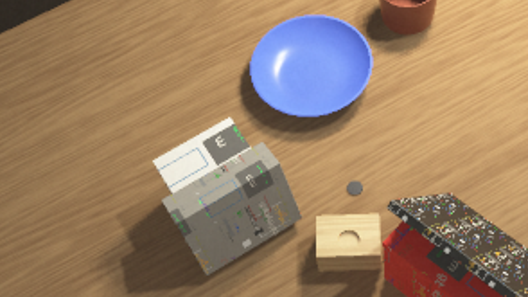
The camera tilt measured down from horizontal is 59 deg.
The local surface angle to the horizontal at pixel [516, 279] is 54 deg.
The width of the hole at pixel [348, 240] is 0.9 in.
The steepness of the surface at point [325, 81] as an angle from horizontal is 0 deg.
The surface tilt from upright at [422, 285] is 1 deg.
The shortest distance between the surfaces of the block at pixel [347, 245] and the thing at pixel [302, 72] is 5.3 in.
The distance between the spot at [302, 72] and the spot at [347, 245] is 10.1 in.
